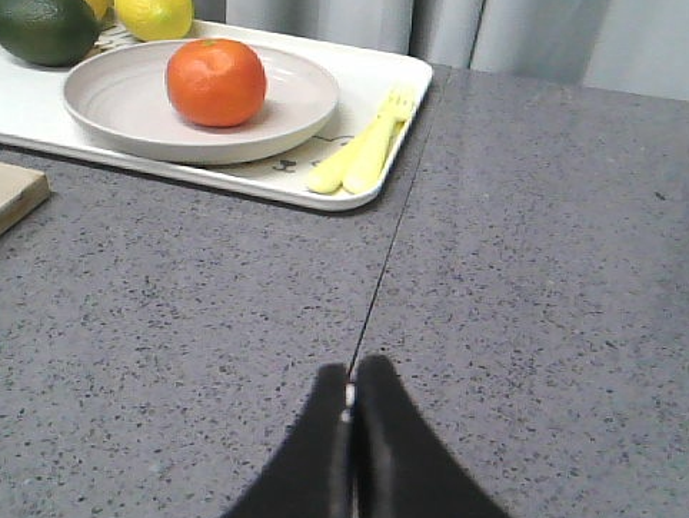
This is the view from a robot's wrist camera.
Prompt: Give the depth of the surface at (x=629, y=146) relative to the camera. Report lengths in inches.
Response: About 21 in.

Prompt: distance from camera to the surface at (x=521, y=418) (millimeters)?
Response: About 305 mm.

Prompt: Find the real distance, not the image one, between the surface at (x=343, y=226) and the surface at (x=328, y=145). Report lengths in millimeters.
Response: About 104 mm.

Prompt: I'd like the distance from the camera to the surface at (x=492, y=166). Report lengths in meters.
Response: About 0.49 m.

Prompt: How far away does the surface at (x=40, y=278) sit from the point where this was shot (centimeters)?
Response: About 36 cm.

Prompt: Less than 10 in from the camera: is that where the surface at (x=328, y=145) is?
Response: No.

